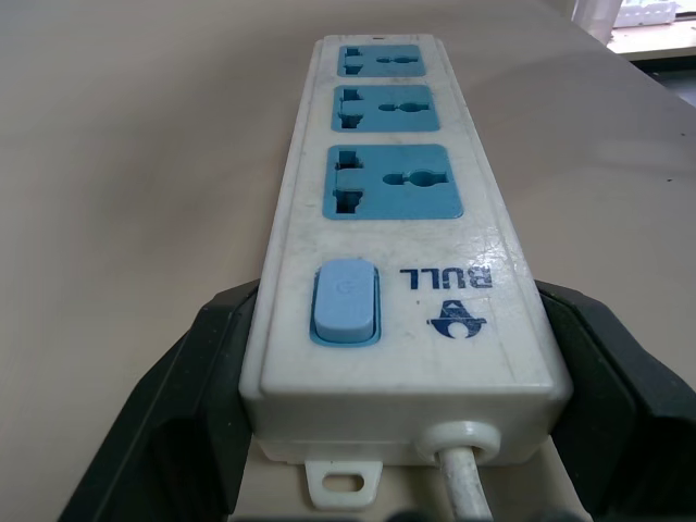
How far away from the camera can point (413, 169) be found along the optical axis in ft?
0.369

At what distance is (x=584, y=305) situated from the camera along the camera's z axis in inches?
3.02

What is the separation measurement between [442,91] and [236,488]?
0.132 m

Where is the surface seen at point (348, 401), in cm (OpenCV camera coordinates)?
(0.0, 2.3, 7.2)

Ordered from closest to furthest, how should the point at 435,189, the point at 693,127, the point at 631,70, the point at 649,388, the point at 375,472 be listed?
the point at 649,388 < the point at 375,472 < the point at 435,189 < the point at 693,127 < the point at 631,70

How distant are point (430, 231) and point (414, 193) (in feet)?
0.048

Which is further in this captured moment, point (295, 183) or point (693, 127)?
point (693, 127)

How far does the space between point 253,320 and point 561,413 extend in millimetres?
58

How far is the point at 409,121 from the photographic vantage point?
0.131 metres

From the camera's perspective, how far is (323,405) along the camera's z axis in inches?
2.84

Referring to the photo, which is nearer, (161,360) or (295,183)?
(161,360)

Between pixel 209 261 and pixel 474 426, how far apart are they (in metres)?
0.098

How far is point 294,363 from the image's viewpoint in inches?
2.88

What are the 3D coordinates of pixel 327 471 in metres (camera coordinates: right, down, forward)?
(-0.004, 0.042, 0.086)

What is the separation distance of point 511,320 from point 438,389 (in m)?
0.020

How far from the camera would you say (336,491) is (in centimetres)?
8.7

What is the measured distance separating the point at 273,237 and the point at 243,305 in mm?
21

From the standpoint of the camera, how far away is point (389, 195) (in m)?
0.106

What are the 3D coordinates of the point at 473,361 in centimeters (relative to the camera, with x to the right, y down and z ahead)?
(2.1, 1.7, 7.3)

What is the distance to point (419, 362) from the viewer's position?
73 mm

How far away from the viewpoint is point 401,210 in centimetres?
10.1

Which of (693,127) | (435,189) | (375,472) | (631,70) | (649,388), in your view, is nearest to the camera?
(649,388)

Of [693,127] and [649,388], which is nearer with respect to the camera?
[649,388]
